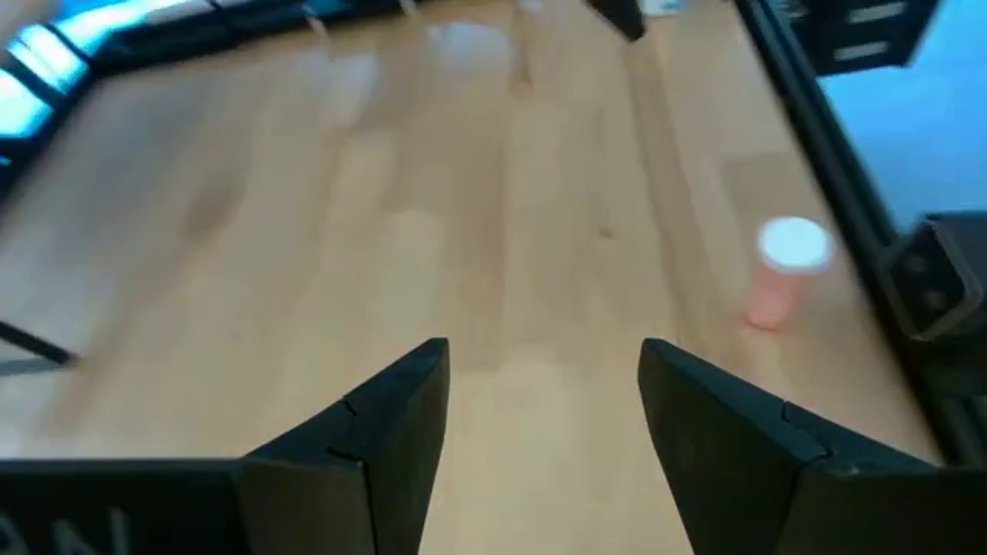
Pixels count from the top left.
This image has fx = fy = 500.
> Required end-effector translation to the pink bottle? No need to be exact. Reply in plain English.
About 0.12 m to the right, 0.00 m up and 0.11 m forward.
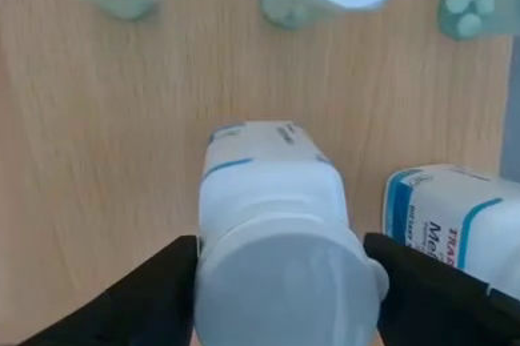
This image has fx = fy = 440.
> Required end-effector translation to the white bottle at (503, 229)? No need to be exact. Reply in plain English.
About 0.06 m to the right, 0.00 m up and 0.01 m forward.
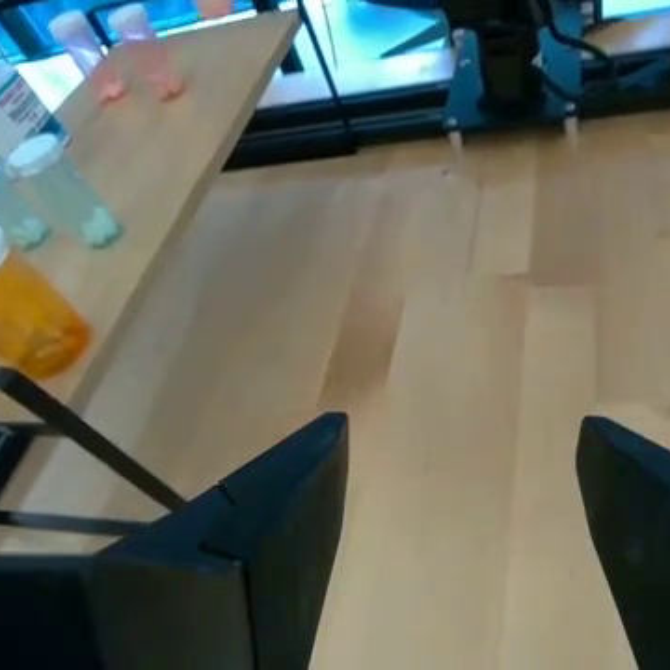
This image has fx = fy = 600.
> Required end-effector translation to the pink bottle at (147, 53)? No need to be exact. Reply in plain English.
About 0.20 m to the left, 0.10 m up and 0.38 m forward.
